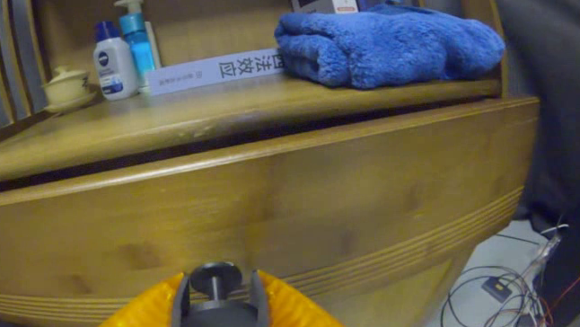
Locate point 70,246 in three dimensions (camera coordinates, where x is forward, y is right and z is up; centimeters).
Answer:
(11.9, -11.5, -5.2)

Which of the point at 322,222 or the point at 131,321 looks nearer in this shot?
the point at 131,321

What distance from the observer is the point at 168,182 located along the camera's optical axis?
0.416ft

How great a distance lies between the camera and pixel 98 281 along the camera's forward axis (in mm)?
128

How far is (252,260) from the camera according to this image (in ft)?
0.49

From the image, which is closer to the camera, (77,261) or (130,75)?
(77,261)

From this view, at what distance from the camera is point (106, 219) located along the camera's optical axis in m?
0.12

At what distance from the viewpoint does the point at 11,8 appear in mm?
227

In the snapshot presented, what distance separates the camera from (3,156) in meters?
0.15

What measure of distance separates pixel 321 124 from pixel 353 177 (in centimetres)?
4.2

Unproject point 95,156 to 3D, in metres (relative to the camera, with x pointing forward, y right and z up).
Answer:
(0.146, -0.113, 0.005)

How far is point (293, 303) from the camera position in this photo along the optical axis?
0.366 ft

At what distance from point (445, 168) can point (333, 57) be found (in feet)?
0.35

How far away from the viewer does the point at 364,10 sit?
324 millimetres

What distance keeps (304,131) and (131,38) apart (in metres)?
0.35

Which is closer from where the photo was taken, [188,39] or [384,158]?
[384,158]

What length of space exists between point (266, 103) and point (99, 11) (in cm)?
44.9

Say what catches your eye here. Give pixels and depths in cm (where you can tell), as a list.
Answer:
- drawer knob (216, 297)
- fluffy blue towel (387, 48): 16.6 cm
- blue pump bottle (136, 34): 34.9 cm
- worktop (145, 127): 15.8 cm
- small cream lidded cup (67, 89): 32.9 cm
- long white book (216, 72): 32.0 cm
